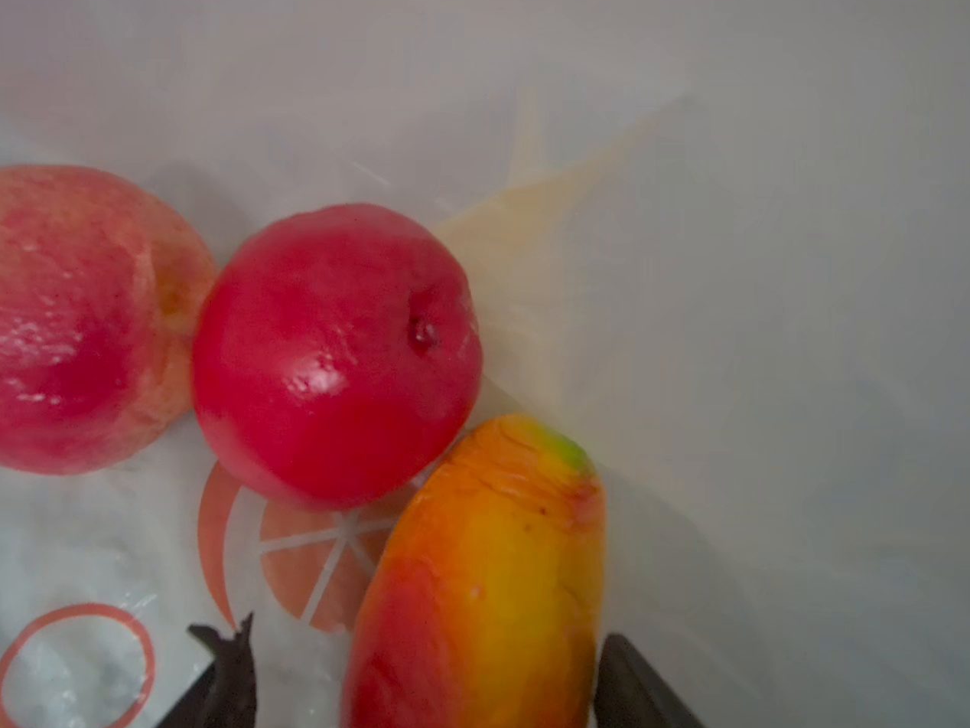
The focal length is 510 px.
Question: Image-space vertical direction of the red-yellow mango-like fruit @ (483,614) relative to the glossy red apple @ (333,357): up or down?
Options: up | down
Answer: down

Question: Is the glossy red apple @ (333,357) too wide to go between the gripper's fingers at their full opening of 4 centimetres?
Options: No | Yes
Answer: Yes

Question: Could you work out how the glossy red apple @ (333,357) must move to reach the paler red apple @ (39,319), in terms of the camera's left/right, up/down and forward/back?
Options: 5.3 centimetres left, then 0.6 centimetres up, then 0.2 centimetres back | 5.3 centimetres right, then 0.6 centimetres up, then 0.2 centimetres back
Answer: 5.3 centimetres left, then 0.6 centimetres up, then 0.2 centimetres back

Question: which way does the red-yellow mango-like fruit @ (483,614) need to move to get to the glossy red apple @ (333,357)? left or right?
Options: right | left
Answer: left

